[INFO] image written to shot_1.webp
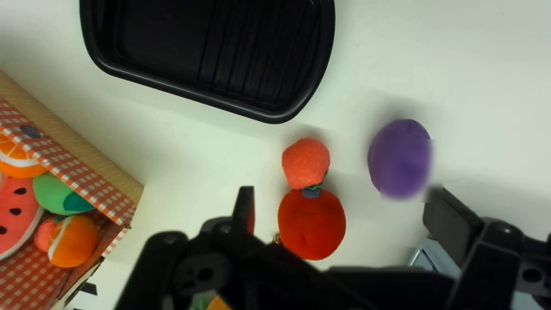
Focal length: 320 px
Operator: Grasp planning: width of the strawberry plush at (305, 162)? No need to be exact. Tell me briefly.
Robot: Best guess: 55 millimeters.
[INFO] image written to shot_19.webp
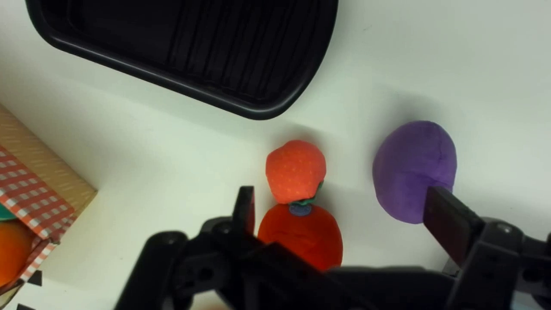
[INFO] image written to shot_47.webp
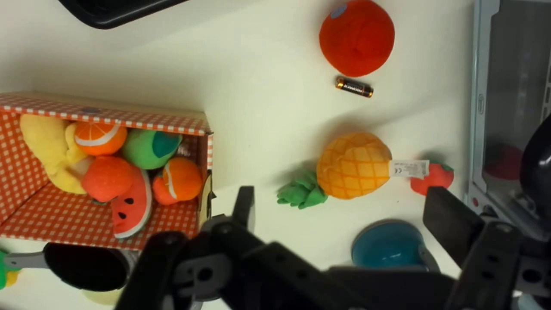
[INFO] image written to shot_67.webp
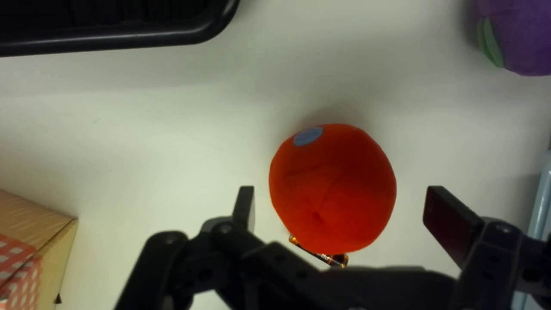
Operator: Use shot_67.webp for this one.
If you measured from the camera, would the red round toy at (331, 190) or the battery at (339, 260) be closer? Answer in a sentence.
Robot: The red round toy sits closer.
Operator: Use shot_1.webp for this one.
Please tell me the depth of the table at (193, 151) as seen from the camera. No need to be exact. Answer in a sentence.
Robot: It's 392 millimeters away.
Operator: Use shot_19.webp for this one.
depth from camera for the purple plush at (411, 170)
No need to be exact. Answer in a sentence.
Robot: I'd say 221 millimeters.
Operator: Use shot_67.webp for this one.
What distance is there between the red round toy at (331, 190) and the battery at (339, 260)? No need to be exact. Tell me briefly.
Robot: approx 109 millimeters
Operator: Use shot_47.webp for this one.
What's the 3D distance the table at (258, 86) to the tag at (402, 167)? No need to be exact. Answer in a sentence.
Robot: It's about 213 millimeters.
